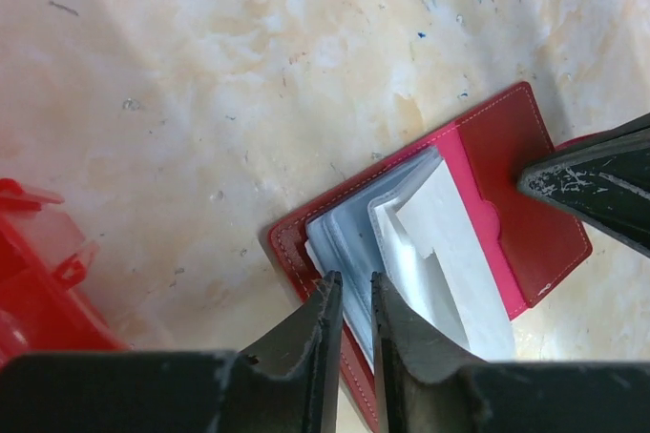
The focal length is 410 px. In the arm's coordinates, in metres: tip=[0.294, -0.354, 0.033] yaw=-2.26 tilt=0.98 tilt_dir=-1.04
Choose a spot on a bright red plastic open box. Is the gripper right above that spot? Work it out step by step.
Bright red plastic open box: at (3, 287)
Going straight down, the gripper lands at: (334, 277)
Offset right in the image: about -0.085 m
Offset up in the image: about 0.009 m, after correcting for the viewing angle (in raw pixels, the point is below the landing spot)
Image right, in the arm's axes = (cos(yaw), sin(yaw)) = (cos(-2.26), sin(-2.26)) = (-0.636, -0.772)
Image up, in the arm's axes = (-sin(yaw), cos(yaw)) = (0.772, -0.636)
Move = offset right * image right + offset up * image up = -0.085 * (-0.636, -0.772) + 0.009 * (0.772, -0.636) = (0.061, 0.060) m
New position = tip + move = (0.294, -0.354) + (0.061, 0.060) = (0.355, -0.294) m
Distance to move = sqrt(0.061^2 + 0.060^2) = 0.086 m
Lined up (within 0.02 m)? 0.086 >= 0.02, so no
